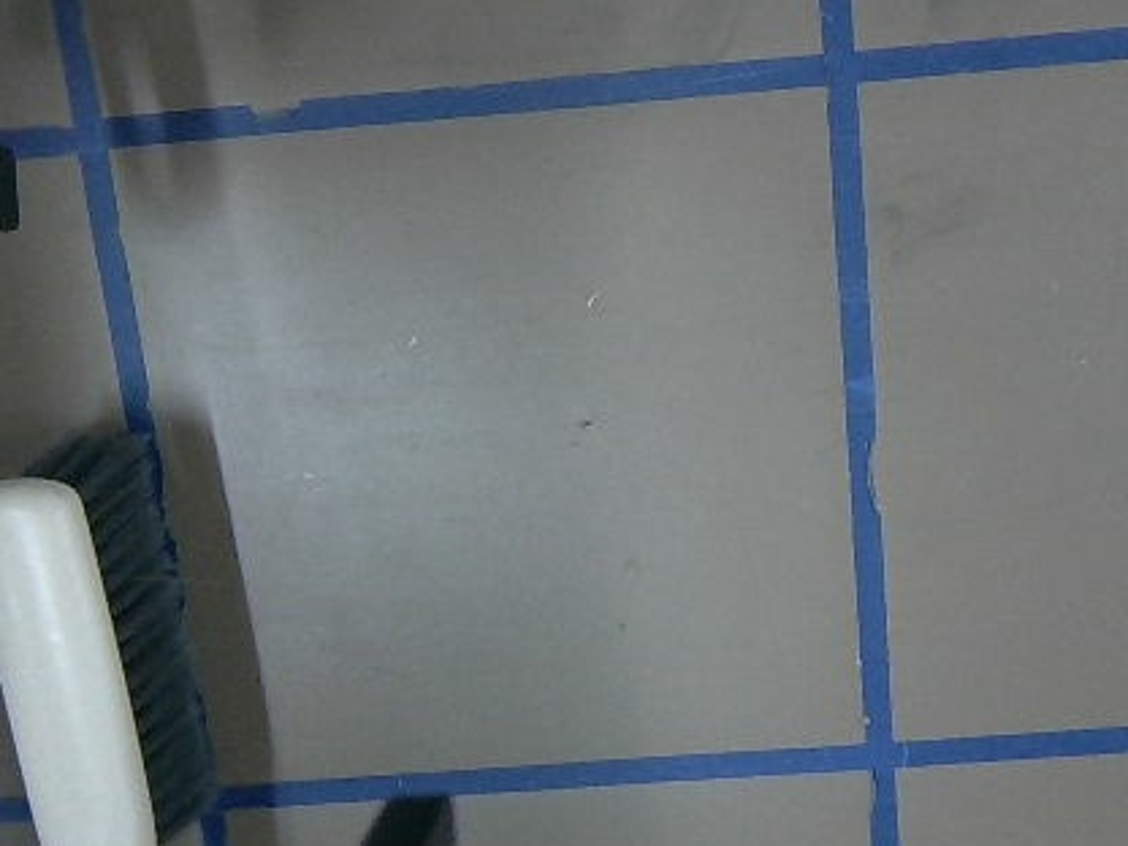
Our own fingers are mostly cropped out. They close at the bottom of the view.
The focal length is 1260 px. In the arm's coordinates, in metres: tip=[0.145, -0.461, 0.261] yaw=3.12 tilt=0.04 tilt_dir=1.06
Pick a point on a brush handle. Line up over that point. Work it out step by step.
Brush handle: pixel (28, 540)
Spot straight below the gripper: (799, 427)
Gap right in the image: about -0.233 m
Gap up in the image: about -0.018 m
Image right, in the arm's axes = (cos(yaw), sin(yaw)) = (cos(3.12), sin(3.12)) = (-1.000, 0.022)
Image up, in the arm's axes = (-sin(yaw), cos(yaw)) = (-0.022, -1.000)
Move = gap right * image right + gap up * image up = -0.233 * (-1.000, 0.022) + (-0.018) * (-0.022, -1.000) = (0.233, 0.013) m
New position = tip + move = (0.145, -0.461) + (0.233, 0.013) = (0.378, -0.448) m
Length of the move = sqrt(0.233^2 + 0.013^2) = 0.233 m
Lined up before the move (within 0.02 m)? 0.233 >= 0.02, so no
